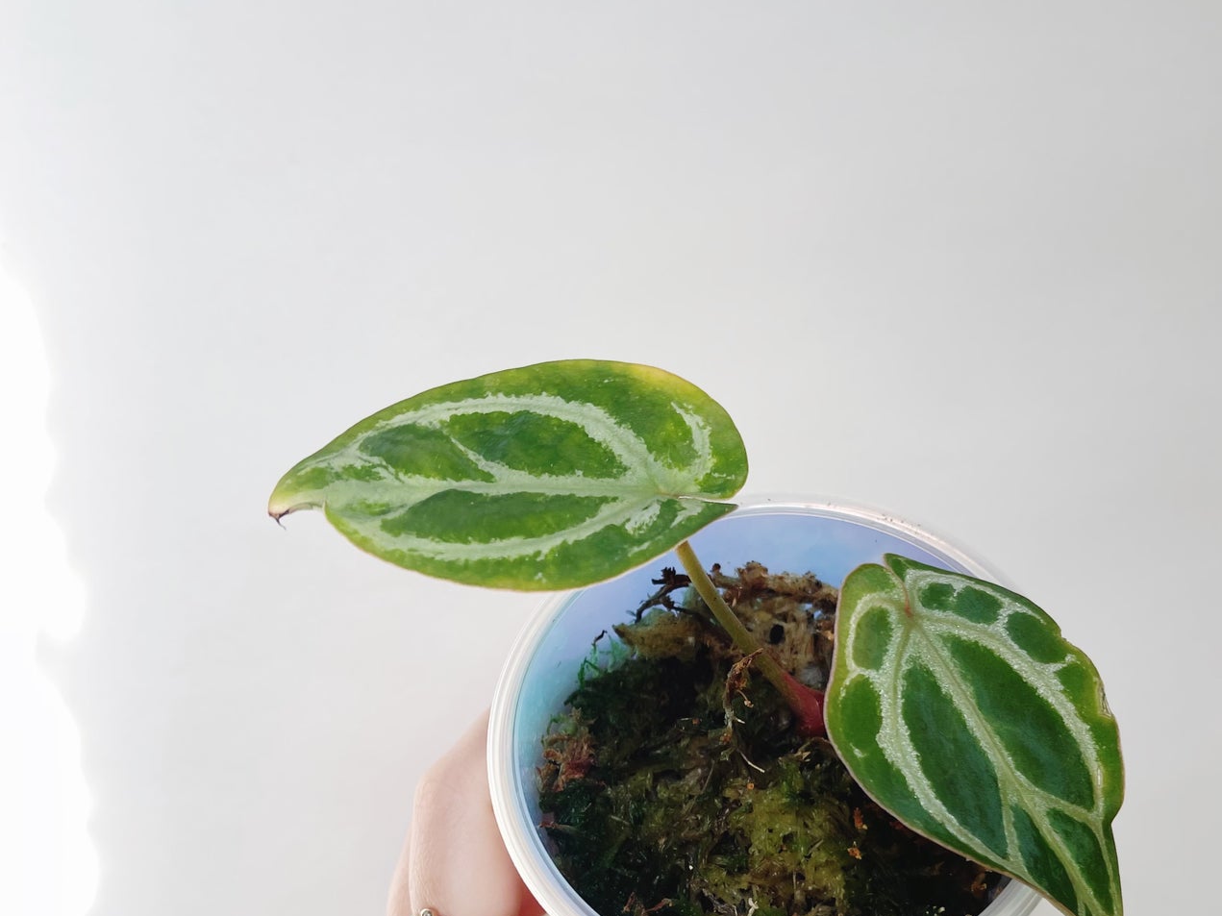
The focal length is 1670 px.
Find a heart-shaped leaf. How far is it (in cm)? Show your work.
Pixel: (530, 474)
Endpoints: (270, 500), (744, 455)
Apparent size = sqrt((744 - 270)^2 + (500 - 455)^2) = 476 px
True size: about 6.9 cm
Depth = focal length * true size / apparent size = 1670 * 6.9 / 476 = 24.2 cm
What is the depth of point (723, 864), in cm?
28.1
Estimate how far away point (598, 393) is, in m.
0.251
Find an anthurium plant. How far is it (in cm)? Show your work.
Pixel: (900, 627)
Endpoints: (382, 412), (1114, 804)
Apparent size = sqrt((1114 - 382)^2 + (804 - 412)^2) = 830 px
True size: about 12.0 cm
Depth = focal length * true size / apparent size = 1670 * 12.0 / 830 = 24.1 cm
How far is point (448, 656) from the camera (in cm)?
41.8
